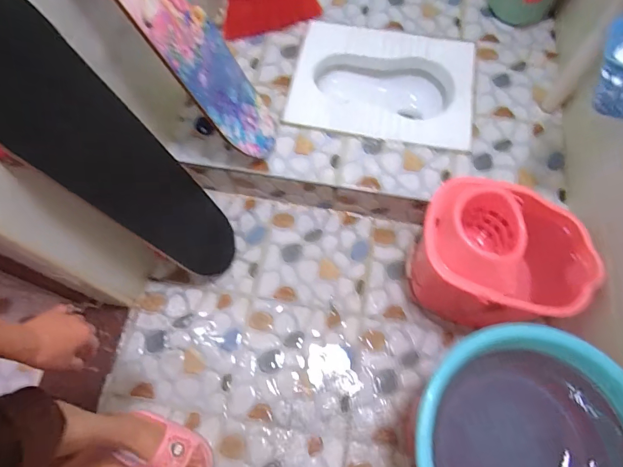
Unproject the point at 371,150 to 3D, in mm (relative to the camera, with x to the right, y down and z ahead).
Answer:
(169, -234, 1116)

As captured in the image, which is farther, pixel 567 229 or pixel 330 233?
pixel 330 233

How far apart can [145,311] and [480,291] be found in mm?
846

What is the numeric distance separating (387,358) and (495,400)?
311mm

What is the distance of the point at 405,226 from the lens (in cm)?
115.9

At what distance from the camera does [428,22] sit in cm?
126.0

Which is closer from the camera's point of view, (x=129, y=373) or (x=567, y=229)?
(x=567, y=229)

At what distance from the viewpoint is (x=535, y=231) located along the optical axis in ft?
2.899

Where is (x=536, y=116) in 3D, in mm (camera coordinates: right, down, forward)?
(650, -338, 1145)

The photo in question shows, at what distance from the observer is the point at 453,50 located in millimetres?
1236

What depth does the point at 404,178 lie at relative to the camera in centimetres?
106.0

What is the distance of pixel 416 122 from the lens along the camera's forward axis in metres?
1.128

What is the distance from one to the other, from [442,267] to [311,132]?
53.9 centimetres

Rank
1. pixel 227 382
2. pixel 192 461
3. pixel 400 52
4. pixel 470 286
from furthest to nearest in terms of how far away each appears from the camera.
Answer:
1. pixel 400 52
2. pixel 227 382
3. pixel 192 461
4. pixel 470 286

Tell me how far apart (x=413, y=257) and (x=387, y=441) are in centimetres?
45.0

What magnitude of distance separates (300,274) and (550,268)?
2.016 feet

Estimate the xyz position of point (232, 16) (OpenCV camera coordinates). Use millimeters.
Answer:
(-243, -667, 1220)

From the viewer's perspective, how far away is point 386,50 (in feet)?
4.090

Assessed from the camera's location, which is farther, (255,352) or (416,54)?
(416,54)

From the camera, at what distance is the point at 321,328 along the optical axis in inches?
41.94

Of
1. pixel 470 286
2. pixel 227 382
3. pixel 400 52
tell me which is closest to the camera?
pixel 470 286

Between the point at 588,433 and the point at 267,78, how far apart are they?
3.787 ft

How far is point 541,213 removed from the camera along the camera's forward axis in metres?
0.863
